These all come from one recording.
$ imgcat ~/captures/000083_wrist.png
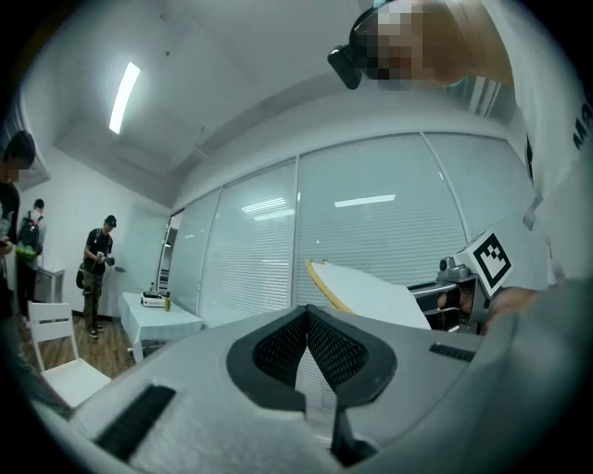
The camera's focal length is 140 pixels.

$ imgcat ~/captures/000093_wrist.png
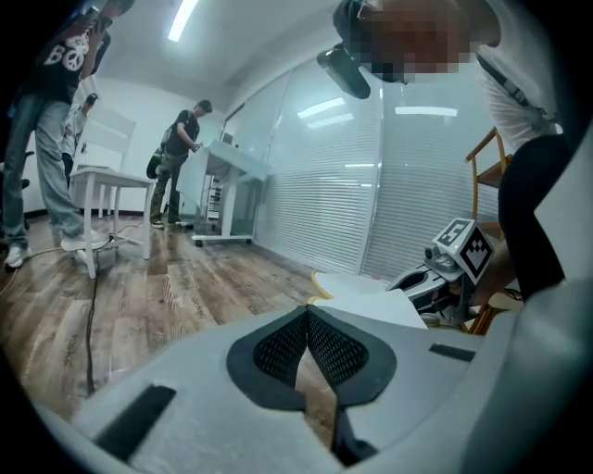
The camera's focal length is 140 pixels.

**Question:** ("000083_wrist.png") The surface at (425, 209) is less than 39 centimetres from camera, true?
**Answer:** no

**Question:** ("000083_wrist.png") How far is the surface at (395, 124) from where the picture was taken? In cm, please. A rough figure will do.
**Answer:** about 85 centimetres

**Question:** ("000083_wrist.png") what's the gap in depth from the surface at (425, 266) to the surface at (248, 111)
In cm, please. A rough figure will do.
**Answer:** about 98 centimetres

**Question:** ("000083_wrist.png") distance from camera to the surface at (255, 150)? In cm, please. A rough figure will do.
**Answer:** about 151 centimetres

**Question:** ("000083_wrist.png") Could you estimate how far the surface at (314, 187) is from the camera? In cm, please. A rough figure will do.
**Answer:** about 100 centimetres

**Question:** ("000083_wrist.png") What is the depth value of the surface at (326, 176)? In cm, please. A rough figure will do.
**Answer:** about 99 centimetres

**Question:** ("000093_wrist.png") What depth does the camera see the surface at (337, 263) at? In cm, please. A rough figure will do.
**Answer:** about 91 centimetres

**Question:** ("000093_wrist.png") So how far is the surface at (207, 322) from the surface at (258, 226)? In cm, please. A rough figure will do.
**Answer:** about 114 centimetres

